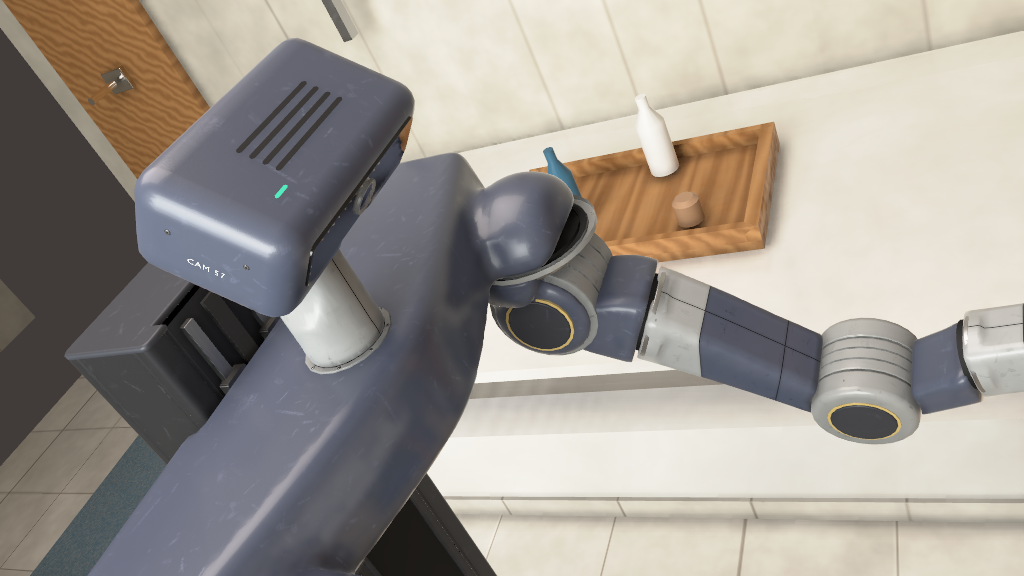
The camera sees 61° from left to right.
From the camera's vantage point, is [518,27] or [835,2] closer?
[835,2]

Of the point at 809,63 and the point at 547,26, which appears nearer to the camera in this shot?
the point at 809,63

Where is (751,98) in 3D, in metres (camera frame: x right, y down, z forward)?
(0.625, -0.494, 2.251)

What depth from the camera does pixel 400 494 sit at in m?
0.578

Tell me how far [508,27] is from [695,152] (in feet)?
2.293

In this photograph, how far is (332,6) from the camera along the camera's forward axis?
237.2cm

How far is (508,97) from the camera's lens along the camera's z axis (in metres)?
2.588

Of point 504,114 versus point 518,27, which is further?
point 504,114

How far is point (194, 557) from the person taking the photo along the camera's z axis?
0.506m

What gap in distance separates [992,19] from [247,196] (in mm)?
2122

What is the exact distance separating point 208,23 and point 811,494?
224.1 centimetres

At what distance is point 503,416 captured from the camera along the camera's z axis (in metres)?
1.982

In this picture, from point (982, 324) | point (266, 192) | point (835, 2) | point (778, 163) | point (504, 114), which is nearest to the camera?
point (266, 192)

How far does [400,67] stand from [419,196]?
1.976 meters

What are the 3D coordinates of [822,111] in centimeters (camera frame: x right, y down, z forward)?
(74.4, -42.3, 206.7)

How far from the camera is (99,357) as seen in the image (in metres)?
0.616

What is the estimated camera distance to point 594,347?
805 millimetres

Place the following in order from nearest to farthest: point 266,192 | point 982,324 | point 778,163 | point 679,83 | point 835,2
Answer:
1. point 266,192
2. point 982,324
3. point 778,163
4. point 835,2
5. point 679,83

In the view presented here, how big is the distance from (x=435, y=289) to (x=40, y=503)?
295.9 centimetres

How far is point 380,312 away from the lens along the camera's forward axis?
62.0 centimetres

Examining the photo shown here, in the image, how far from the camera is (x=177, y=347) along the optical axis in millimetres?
615

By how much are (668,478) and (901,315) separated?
62.2 centimetres

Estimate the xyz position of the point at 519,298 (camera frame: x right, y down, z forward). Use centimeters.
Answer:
(0.7, 0.9, 75.5)
